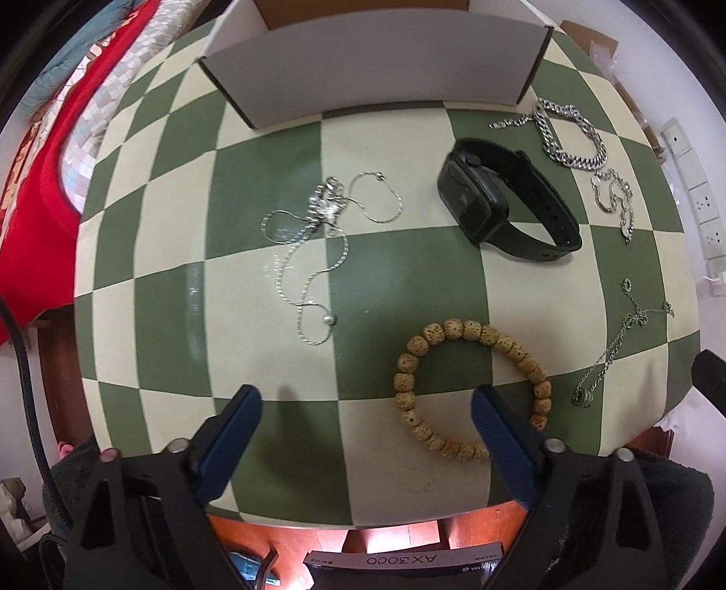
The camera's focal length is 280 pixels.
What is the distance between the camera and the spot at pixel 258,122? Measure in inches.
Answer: About 5.6 in.
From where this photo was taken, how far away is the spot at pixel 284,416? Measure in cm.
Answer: Its depth is about 12.8 cm.
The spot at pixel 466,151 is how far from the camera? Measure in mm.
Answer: Somewhere near 101 mm.
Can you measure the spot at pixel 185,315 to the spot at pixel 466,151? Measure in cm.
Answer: Looks like 17.0 cm.
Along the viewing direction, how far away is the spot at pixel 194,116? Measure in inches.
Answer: Its depth is about 6.4 in.
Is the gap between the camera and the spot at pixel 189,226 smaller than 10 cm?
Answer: nope
